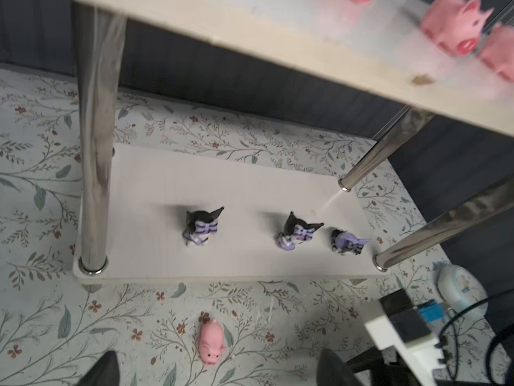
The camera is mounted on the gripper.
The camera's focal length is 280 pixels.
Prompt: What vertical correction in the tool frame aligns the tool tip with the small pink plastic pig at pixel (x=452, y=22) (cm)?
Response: Up: 10.7cm.

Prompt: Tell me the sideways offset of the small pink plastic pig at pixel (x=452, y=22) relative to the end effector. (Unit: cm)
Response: Right: 17.7cm.

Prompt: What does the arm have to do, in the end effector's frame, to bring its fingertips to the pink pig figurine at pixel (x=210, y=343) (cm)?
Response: Left: 0.7cm, then down: 22.0cm, then forward: 18.5cm.

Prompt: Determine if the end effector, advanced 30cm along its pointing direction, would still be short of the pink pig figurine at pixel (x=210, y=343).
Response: No.

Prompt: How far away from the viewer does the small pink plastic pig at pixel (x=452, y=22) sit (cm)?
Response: Around 20.9cm.

